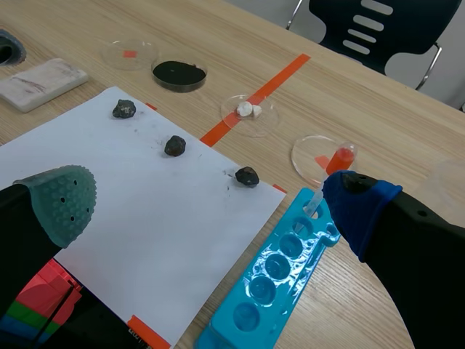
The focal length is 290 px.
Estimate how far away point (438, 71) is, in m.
1.05
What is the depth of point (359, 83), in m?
0.52
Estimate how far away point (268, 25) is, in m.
0.60
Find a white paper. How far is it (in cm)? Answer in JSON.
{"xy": [173, 222], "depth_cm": 30.1}
